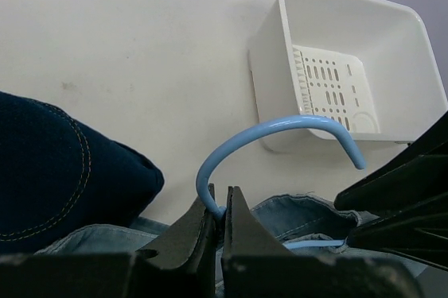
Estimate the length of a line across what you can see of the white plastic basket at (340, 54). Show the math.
Real size ≈ 36.9 cm
Opposite edges: (251, 43), (440, 80)
Size in the image = √((440 − 251)² + (80 − 43)²) = 193 px
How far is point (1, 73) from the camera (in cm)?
44.6
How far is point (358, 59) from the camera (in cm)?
73.9
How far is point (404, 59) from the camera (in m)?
0.66
